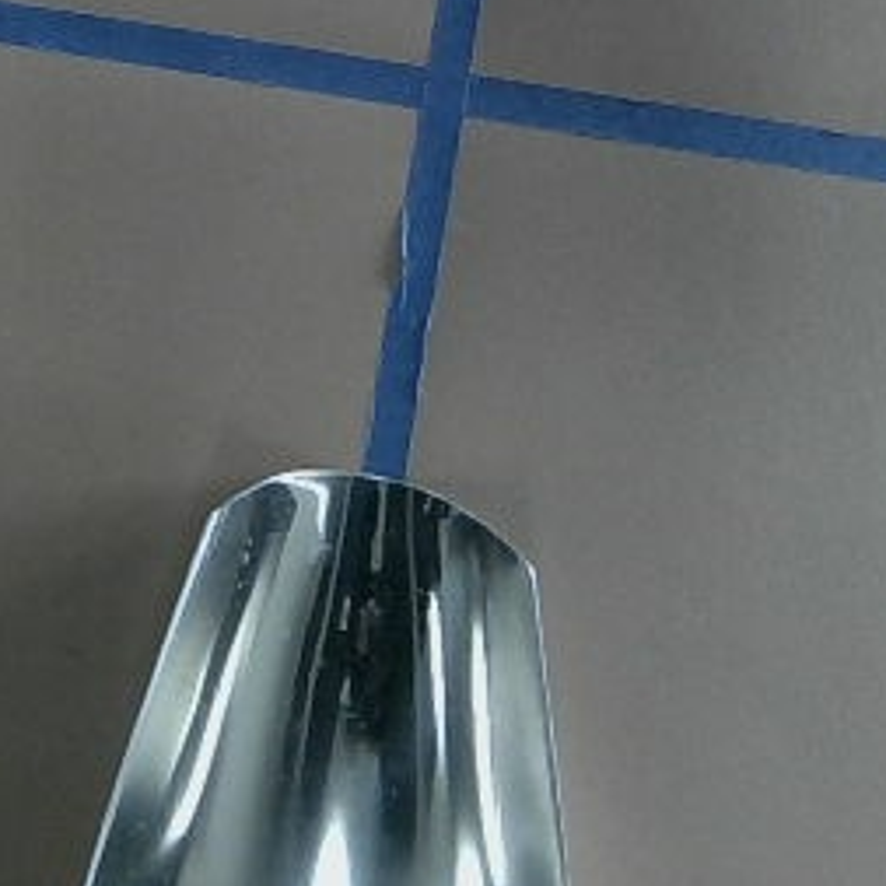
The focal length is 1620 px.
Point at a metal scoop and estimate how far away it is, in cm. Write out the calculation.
Location: (327, 873)
Edges: (117, 782), (555, 782)
Apparent span = 555 − 117 = 438 px
Real span ≈ 9.2 cm
Distance from the camera = focal length × real span / apparent span = 1620 × 9.2 / 438 = 34.0 cm
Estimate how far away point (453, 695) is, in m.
0.34
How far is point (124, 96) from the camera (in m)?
0.37
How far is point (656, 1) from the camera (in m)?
0.37
